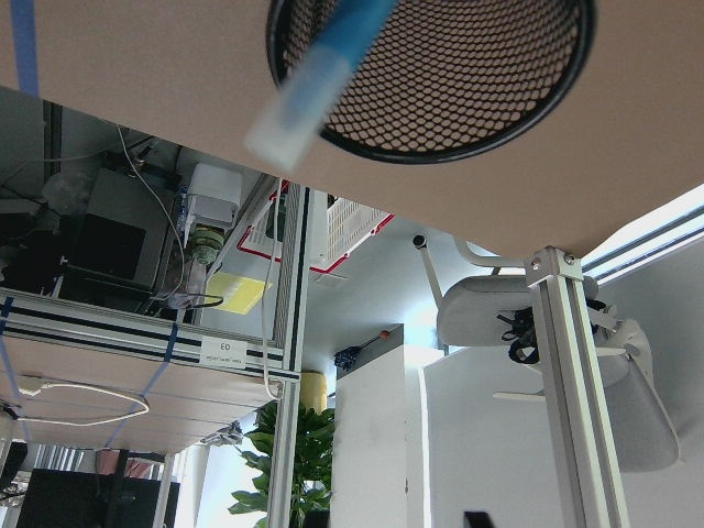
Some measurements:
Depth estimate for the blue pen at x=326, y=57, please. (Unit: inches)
approximately 7 inches

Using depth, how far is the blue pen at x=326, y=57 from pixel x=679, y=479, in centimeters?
approximately 183 centimeters

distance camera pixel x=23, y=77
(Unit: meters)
approximately 0.29 meters

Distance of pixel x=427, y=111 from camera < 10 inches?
yes

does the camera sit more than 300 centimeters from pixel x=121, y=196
no

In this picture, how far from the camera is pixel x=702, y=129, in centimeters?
approximately 31 centimeters

